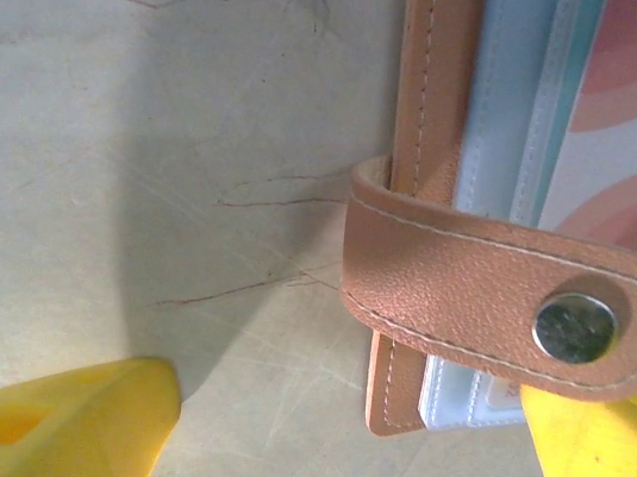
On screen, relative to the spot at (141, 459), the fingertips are higher.
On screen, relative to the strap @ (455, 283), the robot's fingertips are lower.
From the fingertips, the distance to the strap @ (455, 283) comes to 41 millimeters.
